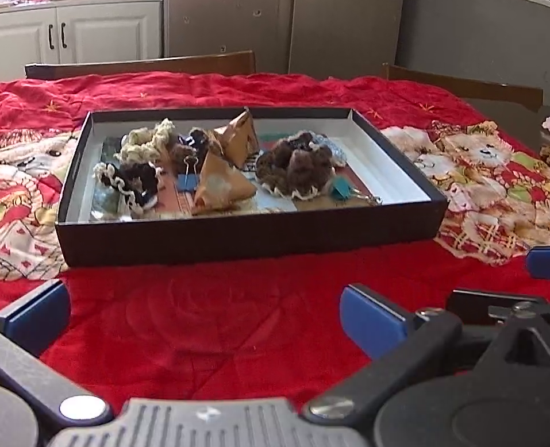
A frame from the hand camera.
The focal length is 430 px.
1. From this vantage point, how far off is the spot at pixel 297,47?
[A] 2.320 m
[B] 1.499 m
[B] 1.499 m
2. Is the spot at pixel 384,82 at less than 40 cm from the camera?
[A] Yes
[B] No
[B] No
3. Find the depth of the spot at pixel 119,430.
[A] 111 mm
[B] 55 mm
[B] 55 mm
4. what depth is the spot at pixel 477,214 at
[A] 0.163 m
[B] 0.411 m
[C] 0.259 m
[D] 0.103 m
[B] 0.411 m
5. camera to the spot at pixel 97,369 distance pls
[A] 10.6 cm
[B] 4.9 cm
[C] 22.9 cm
[C] 22.9 cm
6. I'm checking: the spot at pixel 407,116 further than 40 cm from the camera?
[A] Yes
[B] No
[A] Yes
